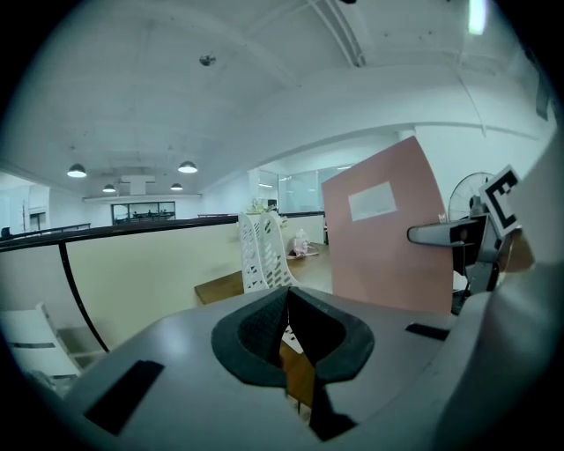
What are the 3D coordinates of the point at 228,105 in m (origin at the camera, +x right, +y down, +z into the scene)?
(-1.175, -2.515, 2.127)

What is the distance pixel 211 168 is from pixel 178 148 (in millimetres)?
1269

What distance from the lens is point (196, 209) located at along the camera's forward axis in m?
5.070

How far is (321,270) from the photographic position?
644 mm

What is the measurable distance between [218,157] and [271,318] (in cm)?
472.4

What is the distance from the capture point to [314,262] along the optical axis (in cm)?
76.9

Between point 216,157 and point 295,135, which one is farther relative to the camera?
point 216,157

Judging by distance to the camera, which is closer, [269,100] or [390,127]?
[390,127]

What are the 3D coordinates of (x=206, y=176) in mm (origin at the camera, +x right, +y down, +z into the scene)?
(-2825, -1724, 4288)

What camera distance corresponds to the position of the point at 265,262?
0.327 metres

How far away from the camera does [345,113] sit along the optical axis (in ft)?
5.079

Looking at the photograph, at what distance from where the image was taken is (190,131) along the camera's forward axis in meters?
2.555

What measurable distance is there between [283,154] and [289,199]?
7.228 ft

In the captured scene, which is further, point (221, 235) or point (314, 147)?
point (314, 147)

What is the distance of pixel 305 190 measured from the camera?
4202mm

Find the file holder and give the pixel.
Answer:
(262, 250)

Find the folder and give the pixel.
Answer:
(384, 233)

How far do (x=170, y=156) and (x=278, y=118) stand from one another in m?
3.563

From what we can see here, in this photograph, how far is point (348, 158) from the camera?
10.682ft
